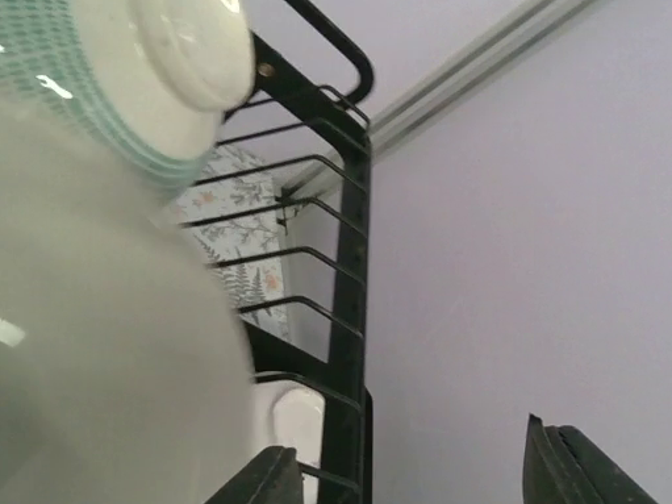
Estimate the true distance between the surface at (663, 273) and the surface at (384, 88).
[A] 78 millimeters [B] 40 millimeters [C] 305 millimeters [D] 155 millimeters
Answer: [C]
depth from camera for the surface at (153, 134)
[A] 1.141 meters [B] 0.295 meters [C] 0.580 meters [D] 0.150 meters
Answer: [D]
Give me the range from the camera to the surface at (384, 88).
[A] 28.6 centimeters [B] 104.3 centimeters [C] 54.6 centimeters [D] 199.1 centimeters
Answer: [C]
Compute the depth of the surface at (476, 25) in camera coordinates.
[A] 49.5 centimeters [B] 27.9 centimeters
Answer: [A]
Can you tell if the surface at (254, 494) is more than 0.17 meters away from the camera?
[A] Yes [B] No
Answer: [B]
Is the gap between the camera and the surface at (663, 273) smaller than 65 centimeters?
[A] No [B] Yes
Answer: [B]
